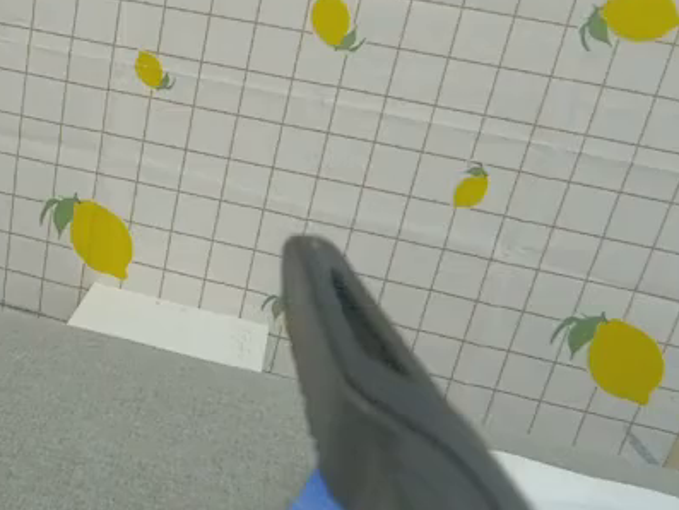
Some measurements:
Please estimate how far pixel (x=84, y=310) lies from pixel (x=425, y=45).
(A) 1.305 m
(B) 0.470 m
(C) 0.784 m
(B) 0.470 m

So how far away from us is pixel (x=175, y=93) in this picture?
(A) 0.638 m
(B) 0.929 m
(B) 0.929 m

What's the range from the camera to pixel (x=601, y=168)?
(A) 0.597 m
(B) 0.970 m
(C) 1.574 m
(B) 0.970 m

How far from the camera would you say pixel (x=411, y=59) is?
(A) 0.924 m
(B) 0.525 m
(A) 0.924 m

